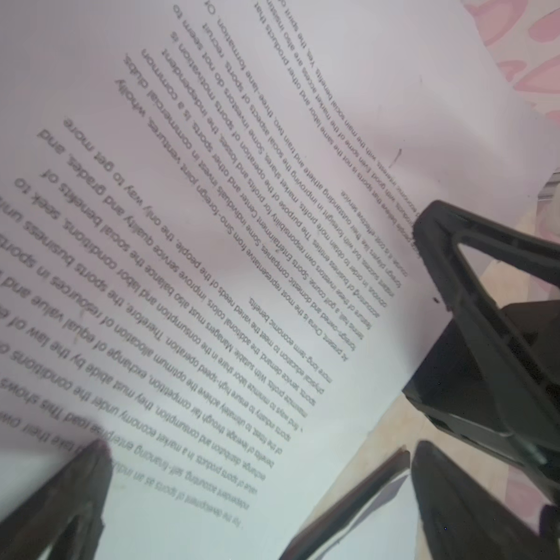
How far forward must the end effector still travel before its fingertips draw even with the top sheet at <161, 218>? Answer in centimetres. 4.1cm
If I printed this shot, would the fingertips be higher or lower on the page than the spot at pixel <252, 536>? higher
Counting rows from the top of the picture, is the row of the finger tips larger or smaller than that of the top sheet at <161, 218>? larger
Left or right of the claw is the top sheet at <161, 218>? left
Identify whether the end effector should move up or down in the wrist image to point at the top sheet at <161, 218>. up
